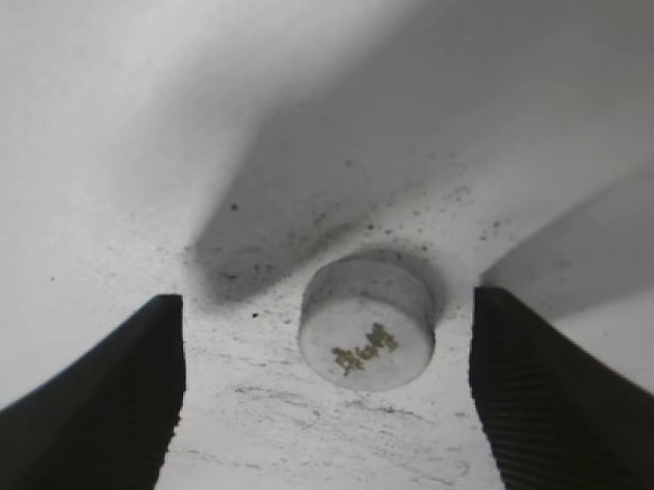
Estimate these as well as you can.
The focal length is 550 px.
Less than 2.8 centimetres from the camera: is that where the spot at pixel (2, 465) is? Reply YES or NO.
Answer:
NO.
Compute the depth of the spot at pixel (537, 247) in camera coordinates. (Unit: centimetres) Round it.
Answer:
11 centimetres.
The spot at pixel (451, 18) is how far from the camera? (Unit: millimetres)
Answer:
83 millimetres.
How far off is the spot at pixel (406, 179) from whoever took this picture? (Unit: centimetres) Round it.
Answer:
10 centimetres.
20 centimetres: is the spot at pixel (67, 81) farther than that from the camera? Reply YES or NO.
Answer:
NO.
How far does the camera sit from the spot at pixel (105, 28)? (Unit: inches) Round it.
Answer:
4 inches.
